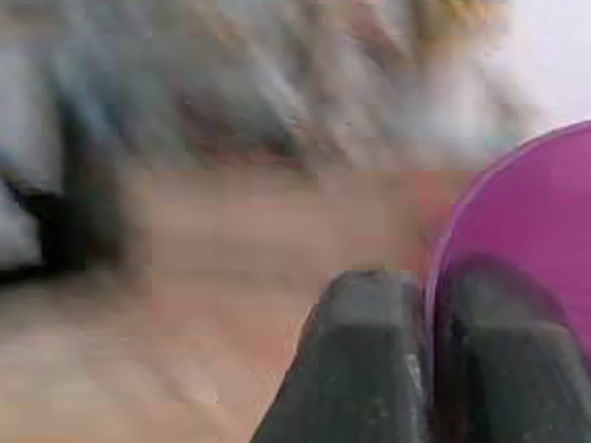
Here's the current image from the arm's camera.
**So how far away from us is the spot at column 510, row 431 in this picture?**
I'd say 6.4 cm.

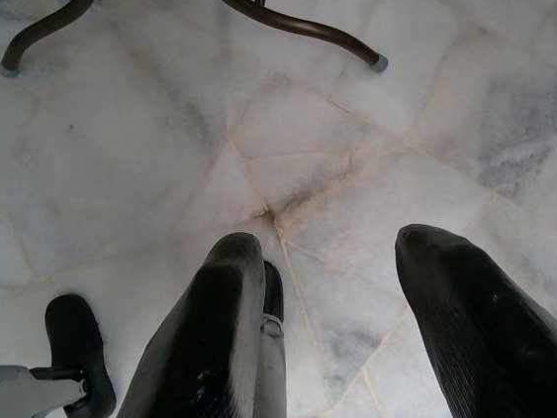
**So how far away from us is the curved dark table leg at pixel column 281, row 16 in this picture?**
I'd say 53.4 cm.

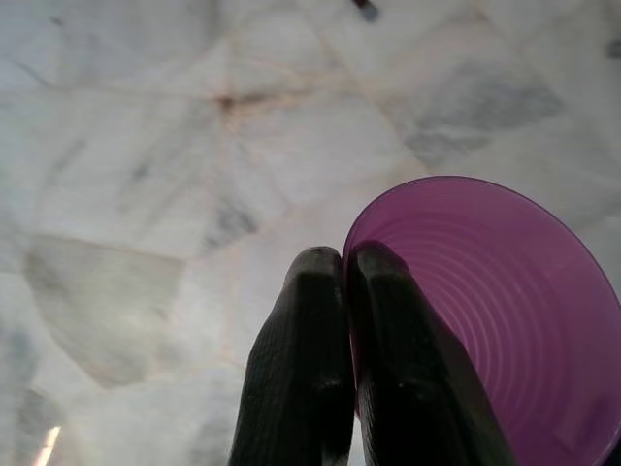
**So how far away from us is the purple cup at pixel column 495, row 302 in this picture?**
I'd say 12.5 cm.

